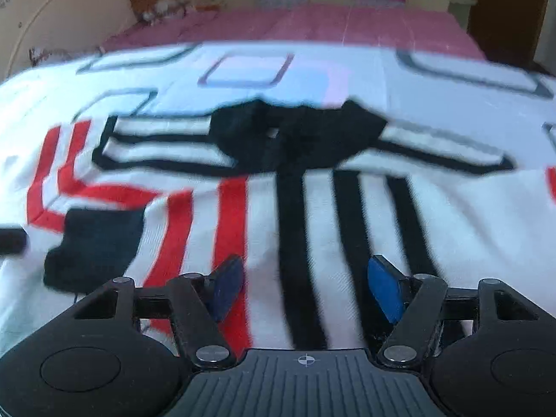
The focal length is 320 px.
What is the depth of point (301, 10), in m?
1.530
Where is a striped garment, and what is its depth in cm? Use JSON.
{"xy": [303, 192], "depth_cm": 20.0}
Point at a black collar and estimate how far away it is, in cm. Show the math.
Position in the image: (265, 137)
Endpoints: (209, 136), (379, 136)
Size in pixels = 379 − 209 = 170 px
Physical size ≈ 14.3 cm
Distance = focal length × physical size / size in pixels = 320 × 14.3 / 170 = 26.9 cm
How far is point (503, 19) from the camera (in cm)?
228.0
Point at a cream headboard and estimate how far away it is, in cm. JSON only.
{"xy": [70, 2], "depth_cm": 97.8}
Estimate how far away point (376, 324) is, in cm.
14.0
